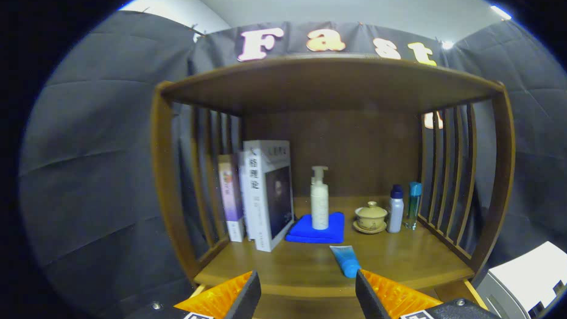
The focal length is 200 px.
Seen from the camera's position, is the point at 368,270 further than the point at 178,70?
No

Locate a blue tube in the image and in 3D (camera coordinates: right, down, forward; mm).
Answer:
(345, 260), at (109, 206, 301)

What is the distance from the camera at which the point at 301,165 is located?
1.907 ft

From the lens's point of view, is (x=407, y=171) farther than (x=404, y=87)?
Yes

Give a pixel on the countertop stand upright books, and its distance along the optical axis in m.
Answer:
(267, 194), 0.400 m

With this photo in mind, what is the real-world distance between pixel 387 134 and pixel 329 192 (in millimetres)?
264

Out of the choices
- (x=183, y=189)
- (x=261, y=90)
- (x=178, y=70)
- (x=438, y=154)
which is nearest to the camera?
(x=261, y=90)

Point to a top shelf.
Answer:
(331, 81)

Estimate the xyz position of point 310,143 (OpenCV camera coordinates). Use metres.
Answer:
(0.078, -0.055, 0.572)

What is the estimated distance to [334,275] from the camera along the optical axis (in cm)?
28.4

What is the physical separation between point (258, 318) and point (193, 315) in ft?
1.13

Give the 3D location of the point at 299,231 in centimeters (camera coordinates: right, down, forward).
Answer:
(3.7, 19.4, 44.4)

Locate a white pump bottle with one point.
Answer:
[319,200]

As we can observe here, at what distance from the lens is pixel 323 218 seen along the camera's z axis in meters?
0.46

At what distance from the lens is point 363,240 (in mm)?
406

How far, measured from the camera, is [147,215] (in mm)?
716

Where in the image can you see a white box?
[532,282]

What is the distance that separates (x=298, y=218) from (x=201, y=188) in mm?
329

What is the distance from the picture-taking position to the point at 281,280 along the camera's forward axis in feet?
0.93

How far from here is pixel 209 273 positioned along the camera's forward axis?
300 millimetres

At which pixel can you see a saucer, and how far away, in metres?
(377, 230), 0.421 metres

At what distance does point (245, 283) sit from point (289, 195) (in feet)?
1.34

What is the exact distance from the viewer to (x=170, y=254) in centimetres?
74.5
